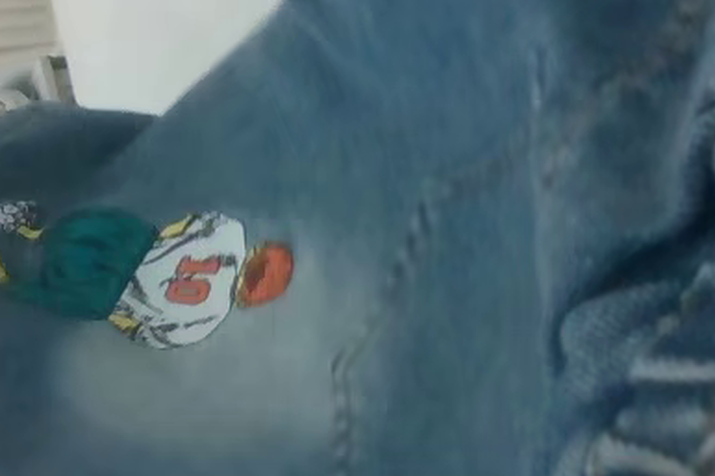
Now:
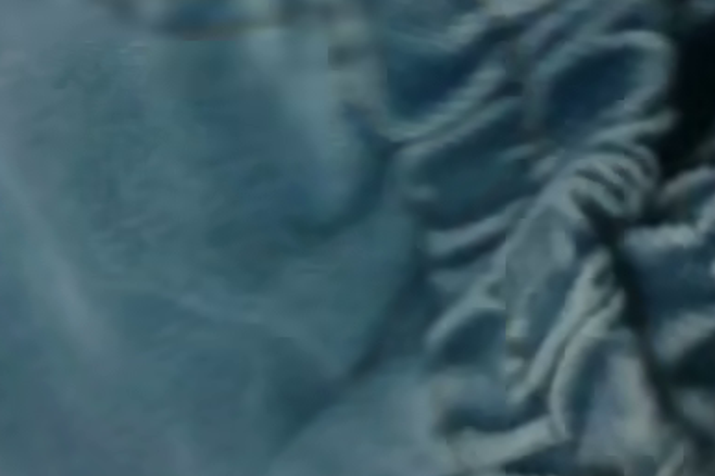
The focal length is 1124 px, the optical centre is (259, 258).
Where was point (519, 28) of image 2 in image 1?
out of view
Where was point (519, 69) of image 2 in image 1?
out of view
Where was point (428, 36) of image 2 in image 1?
out of view
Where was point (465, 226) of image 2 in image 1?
out of view
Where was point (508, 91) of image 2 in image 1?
out of view
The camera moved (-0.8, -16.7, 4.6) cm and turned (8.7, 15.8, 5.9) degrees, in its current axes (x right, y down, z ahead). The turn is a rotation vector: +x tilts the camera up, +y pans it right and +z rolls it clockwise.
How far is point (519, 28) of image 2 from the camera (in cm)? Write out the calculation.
Same point in image 1: out of view, so can't triangulate
Depth: about 13.8 cm
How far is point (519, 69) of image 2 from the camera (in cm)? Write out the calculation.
Same point in image 1: out of view, so can't triangulate
Depth: about 13.9 cm
